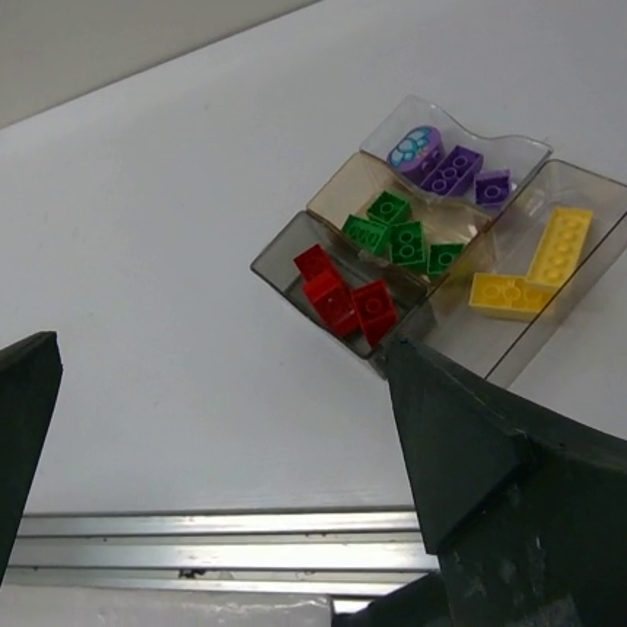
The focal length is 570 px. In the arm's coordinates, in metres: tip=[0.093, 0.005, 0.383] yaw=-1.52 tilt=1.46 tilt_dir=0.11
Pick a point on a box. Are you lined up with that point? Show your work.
Box: at (610, 193)
Spot straight below the gripper: (467, 538)
Error right in the image ≈ 0.167 m
Error up in the image ≈ 0.239 m
Image right, in the arm's axes = (cos(yaw), sin(yaw)) = (cos(-1.52), sin(-1.52)) = (0.051, -0.999)
Image up, in the arm's axes = (-sin(yaw), cos(yaw)) = (0.999, 0.051)
Move = error right · image right + error up · image up = 0.167 · (0.051, -0.999) + 0.239 · (0.999, 0.051) = (0.247, -0.155) m
Target = tip + move = (0.093, 0.005) + (0.247, -0.155) = (0.340, -0.150) m
Distance to move = √(0.247² + (-0.155)²) = 0.292 m
Lined up (within 0.02 m)? 0.292 ≥ 0.02, so no
